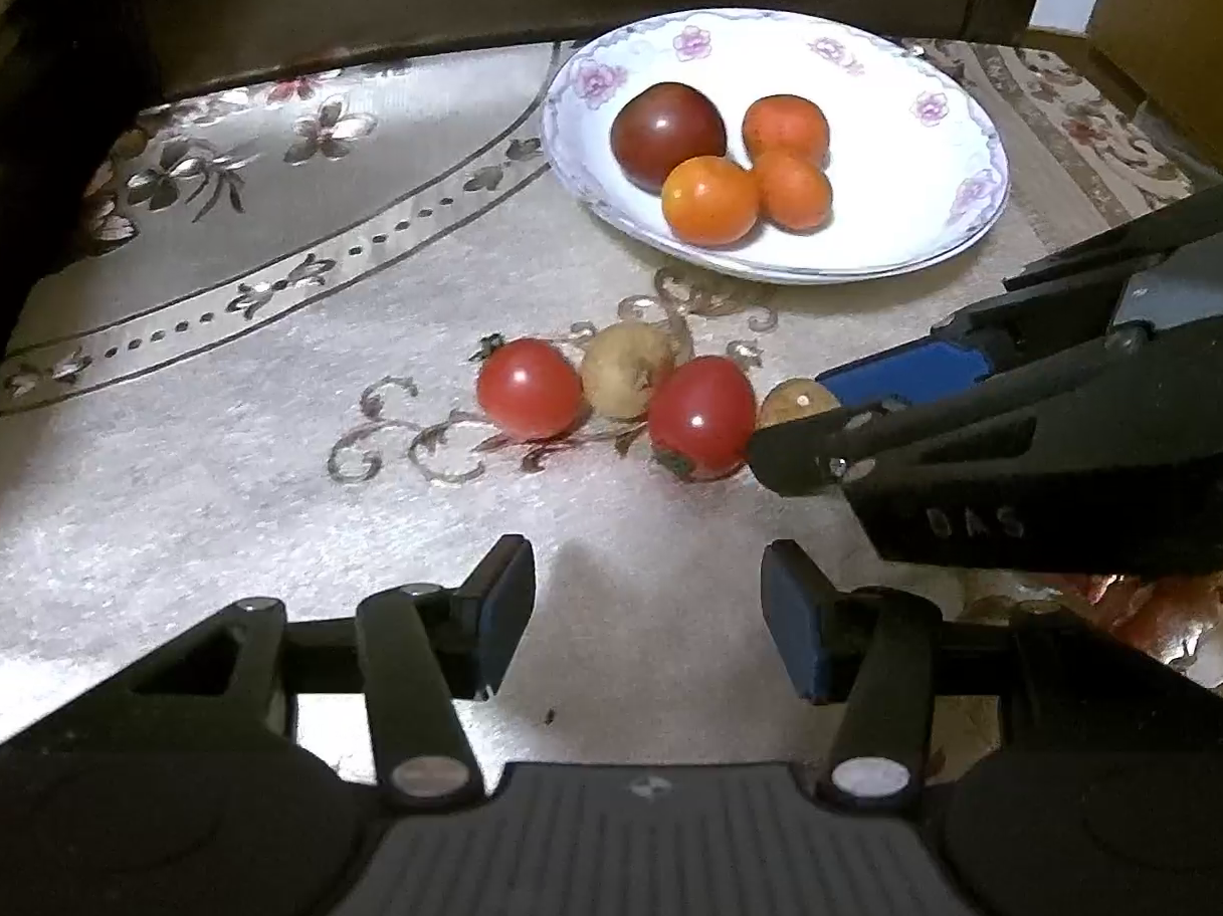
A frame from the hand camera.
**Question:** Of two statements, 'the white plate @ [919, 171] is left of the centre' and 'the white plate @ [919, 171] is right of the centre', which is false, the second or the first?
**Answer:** The first.

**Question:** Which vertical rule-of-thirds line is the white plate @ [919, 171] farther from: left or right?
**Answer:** Left.

